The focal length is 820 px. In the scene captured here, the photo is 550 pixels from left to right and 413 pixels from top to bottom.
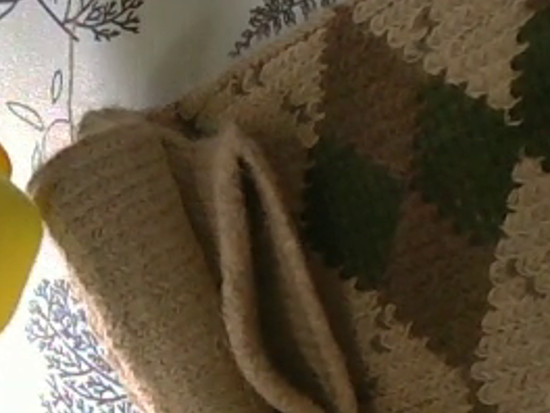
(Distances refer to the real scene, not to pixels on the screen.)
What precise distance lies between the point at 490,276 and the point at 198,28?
2.06 inches

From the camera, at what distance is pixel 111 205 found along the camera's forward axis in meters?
0.087

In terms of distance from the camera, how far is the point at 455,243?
0.259 feet

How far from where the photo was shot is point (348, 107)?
0.086m

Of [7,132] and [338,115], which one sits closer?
[338,115]

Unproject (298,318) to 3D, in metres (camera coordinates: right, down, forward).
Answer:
(0.003, 0.012, 0.087)

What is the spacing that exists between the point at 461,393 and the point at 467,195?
19mm

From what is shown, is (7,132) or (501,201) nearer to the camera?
(501,201)

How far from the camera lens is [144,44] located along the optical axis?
113 millimetres

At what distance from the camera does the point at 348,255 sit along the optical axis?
8.6 centimetres

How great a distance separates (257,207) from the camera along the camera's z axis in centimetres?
8.8

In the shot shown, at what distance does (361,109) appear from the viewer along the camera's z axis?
0.085m

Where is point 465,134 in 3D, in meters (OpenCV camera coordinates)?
(0.018, -0.007, 0.078)

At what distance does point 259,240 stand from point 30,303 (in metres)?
0.057

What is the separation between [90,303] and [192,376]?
1.4cm

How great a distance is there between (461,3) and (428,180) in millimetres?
17

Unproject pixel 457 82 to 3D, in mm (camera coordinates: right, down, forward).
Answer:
(17, -12, 78)

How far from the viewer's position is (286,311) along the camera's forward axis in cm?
8.7

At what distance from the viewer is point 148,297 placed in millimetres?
87
